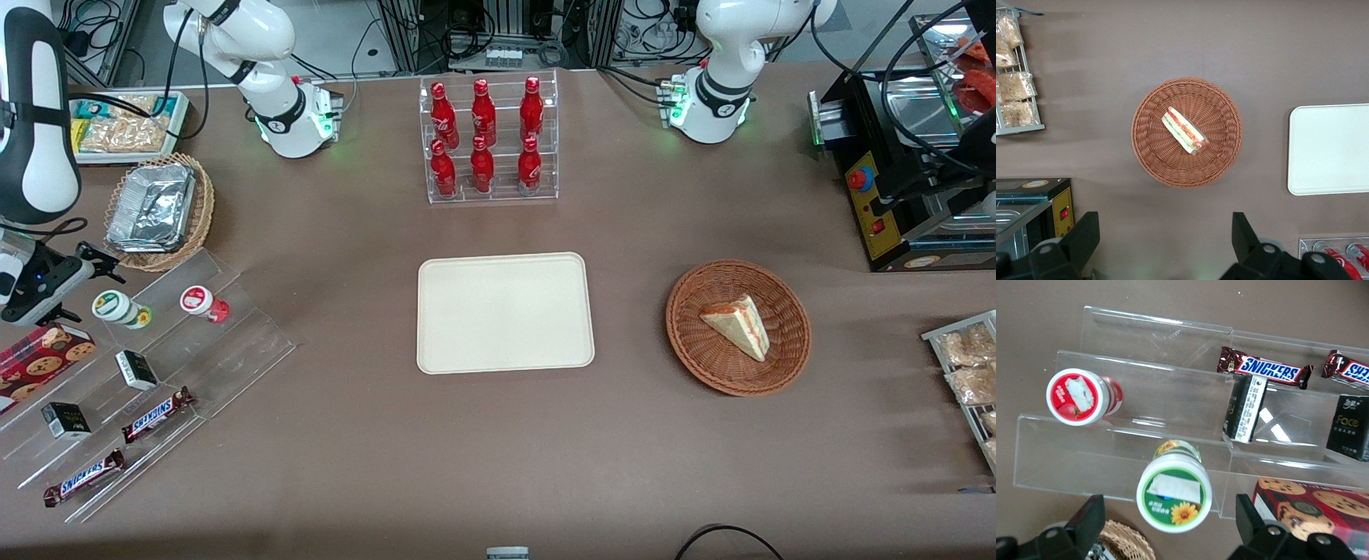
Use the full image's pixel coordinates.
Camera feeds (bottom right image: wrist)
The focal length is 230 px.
Straight-line range from the fingertips to the red gum at 1078,394: 13 cm.
Horizontally, the cookie box at 1310,504 is offset from the gripper to the right.
